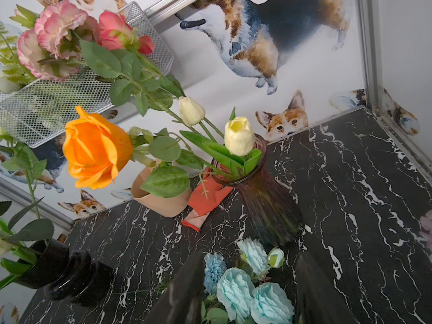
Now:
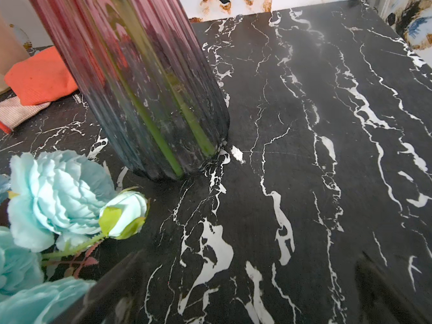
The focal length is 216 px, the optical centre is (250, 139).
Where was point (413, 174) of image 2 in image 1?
[396, 229]
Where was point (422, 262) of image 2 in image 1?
[400, 272]
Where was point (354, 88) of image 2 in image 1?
[363, 180]
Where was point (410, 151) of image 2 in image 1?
[395, 216]
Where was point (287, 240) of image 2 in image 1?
[338, 268]
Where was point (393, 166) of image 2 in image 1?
[386, 226]
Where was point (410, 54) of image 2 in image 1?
[395, 150]
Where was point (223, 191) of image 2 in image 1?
[305, 249]
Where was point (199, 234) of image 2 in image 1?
hidden
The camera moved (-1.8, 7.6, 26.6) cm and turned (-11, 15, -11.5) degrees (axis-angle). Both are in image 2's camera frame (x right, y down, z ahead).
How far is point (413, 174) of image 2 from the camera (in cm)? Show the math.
Same point in image 1: (396, 229)
Lens distortion: small, but non-square pixels can throw off triangulation
Depth ≈ 18.1 cm
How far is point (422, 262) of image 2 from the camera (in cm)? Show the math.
Same point in image 1: (400, 272)
Lens distortion: small, but non-square pixels can throw off triangulation
Depth ≈ 14.5 cm
